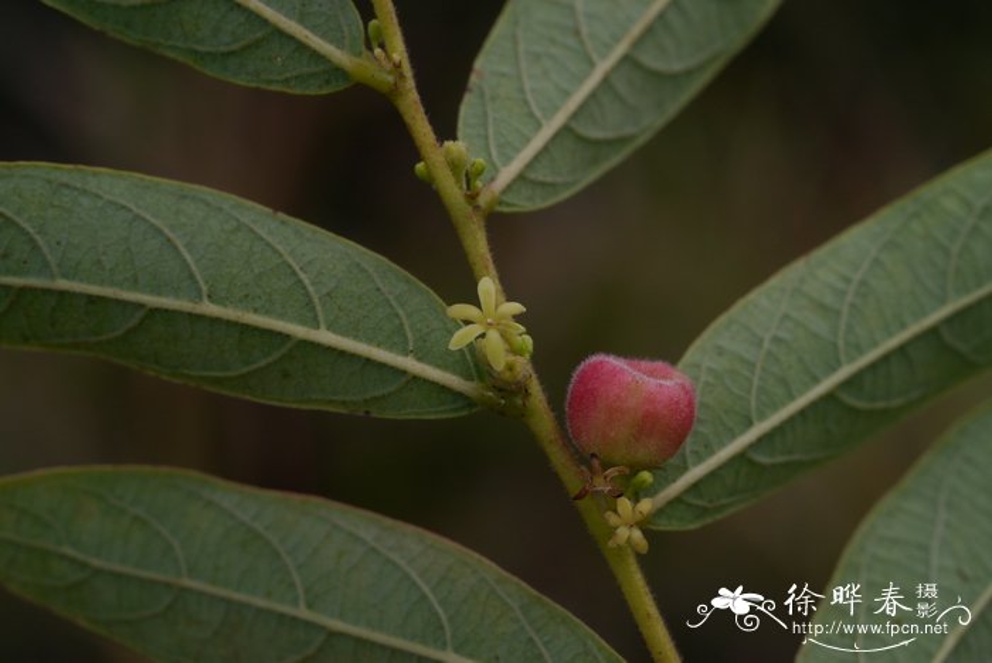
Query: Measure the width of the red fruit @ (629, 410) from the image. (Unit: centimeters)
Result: 1.1 centimeters
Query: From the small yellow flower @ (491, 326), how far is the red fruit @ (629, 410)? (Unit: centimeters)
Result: 1.4 centimeters
